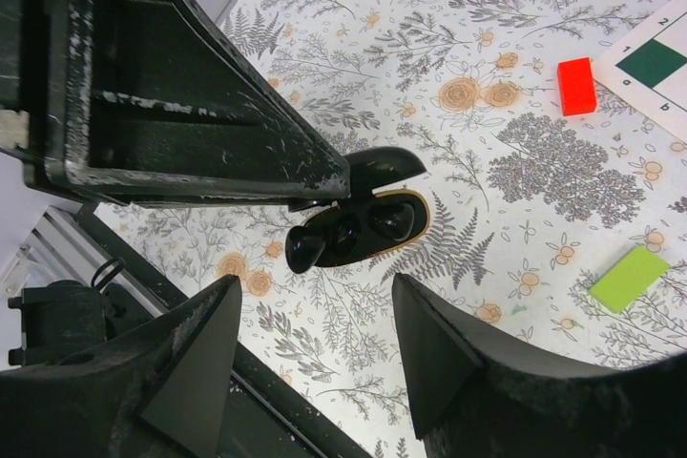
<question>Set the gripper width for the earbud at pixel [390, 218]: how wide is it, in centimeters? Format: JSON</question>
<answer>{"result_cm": 1.7}</answer>
